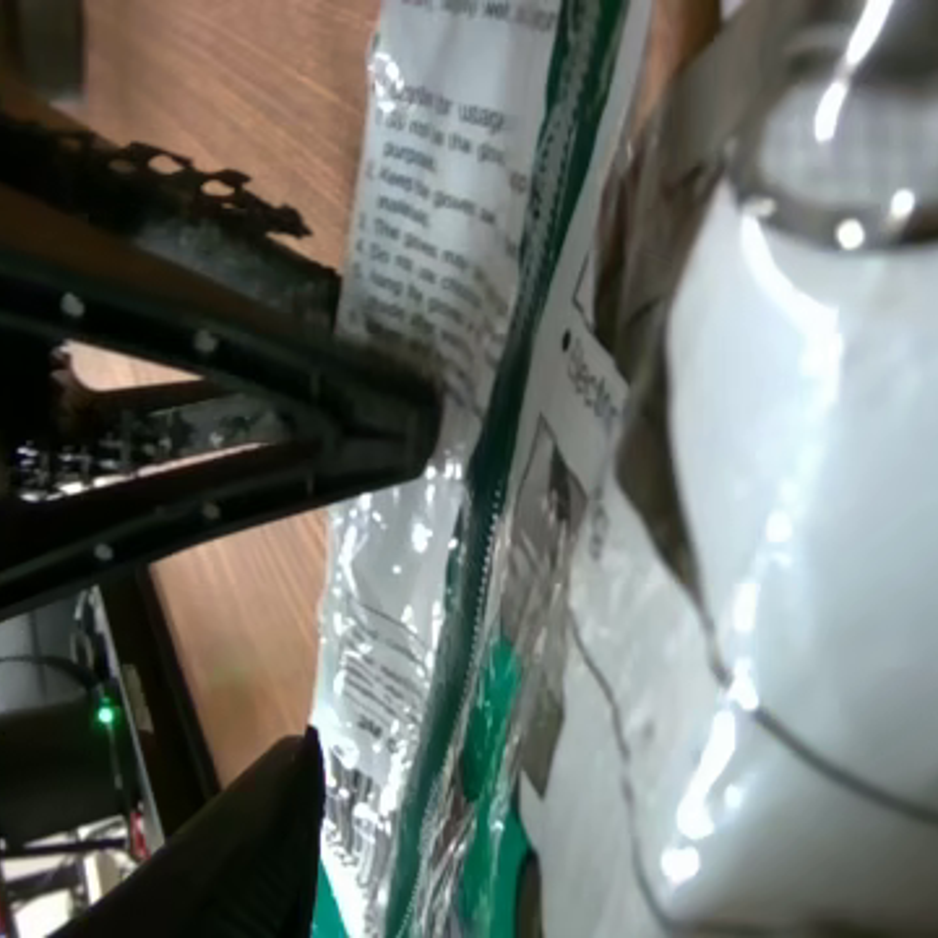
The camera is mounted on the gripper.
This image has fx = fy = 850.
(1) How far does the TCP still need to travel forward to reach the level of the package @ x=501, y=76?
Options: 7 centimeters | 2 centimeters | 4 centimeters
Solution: 4 centimeters
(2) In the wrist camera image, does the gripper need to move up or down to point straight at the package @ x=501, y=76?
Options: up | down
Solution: up
